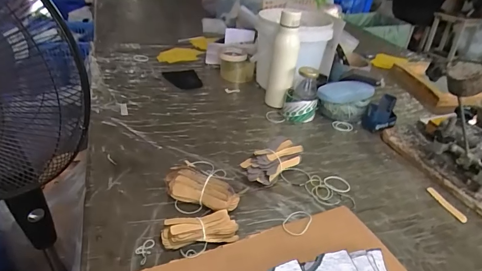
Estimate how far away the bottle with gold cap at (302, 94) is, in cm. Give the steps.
Edge pixels: (310, 67), (295, 123)
Real size: about 14.5 cm
Apparent size = sqrt((310 - 295)^2 + (123 - 67)^2) = 58 px
Focal length: about 330 px
Depth = focal length * real size / apparent size = 330 * 14.5 / 58 = 82.5 cm
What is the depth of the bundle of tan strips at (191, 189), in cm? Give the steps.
Edge pixels: (164, 178), (239, 198)
Real size: about 12.7 cm
Apparent size = sqrt((239 - 164)^2 + (198 - 178)^2) = 78 px
Depth = focal length * real size / apparent size = 330 * 12.7 / 78 = 53.7 cm
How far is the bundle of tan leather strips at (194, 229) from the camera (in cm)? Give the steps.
Edge pixels: (160, 235), (238, 225)
Real size: about 11.5 cm
Apparent size = sqrt((238 - 160)^2 + (235 - 225)^2) = 79 px
Depth = focal length * real size / apparent size = 330 * 11.5 / 79 = 48.0 cm
